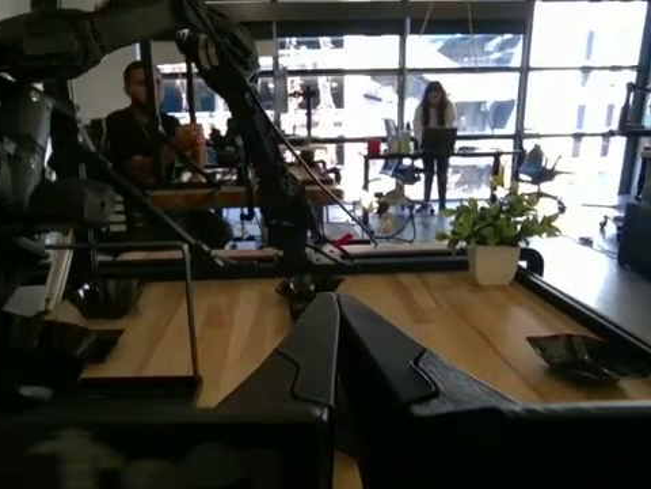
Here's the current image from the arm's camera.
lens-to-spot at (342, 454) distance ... 1 foot.
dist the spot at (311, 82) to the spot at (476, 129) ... 6 feet.
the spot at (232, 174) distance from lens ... 6 feet.
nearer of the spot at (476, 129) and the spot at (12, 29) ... The spot at (12, 29).
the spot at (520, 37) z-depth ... 14 feet.
